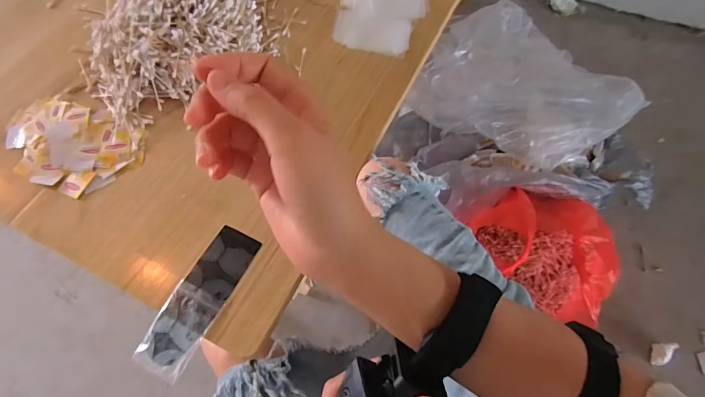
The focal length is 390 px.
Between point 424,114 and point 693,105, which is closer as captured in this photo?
point 424,114

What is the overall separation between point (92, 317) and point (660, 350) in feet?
4.259

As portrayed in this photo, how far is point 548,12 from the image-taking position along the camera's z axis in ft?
4.387

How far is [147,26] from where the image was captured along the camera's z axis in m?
0.560

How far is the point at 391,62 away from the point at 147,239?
43.7cm

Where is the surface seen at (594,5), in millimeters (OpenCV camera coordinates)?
(763, -609, 1221)

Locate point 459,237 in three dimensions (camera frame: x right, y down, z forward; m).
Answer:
(0.125, 0.046, 0.452)

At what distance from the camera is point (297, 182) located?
0.624ft

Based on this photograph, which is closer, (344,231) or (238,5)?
(344,231)

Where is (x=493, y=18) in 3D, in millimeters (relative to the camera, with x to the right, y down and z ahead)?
(366, -468, 1010)

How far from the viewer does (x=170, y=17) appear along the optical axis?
56.9 cm

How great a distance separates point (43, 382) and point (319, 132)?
1057mm

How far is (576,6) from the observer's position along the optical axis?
124.4cm

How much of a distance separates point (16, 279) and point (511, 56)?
1.333 meters

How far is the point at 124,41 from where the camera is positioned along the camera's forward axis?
556 mm

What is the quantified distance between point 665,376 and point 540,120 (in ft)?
2.122

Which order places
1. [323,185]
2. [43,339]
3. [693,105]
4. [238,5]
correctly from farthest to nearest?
[693,105], [43,339], [238,5], [323,185]

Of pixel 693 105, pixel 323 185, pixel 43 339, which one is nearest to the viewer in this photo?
pixel 323 185

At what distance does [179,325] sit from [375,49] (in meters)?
0.483

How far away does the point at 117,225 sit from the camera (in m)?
0.518

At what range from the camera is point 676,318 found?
0.878m

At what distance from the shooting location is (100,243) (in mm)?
505

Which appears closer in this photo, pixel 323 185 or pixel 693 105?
pixel 323 185
